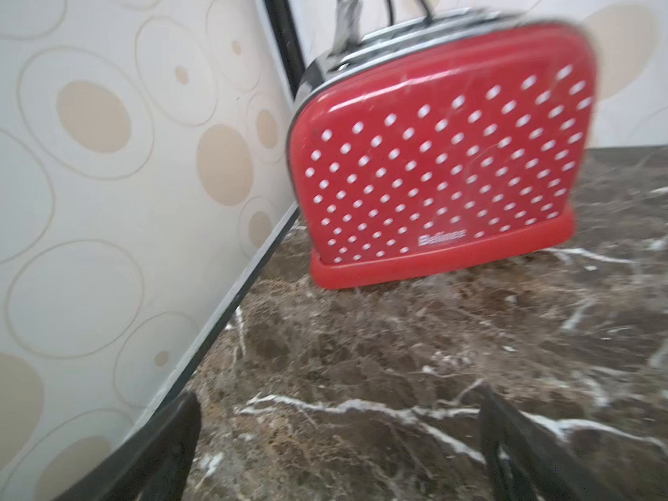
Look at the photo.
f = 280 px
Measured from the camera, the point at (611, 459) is 17 centimeters away.
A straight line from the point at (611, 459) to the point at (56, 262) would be 44 centimeters long.
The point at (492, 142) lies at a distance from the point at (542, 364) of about 17 centimeters.
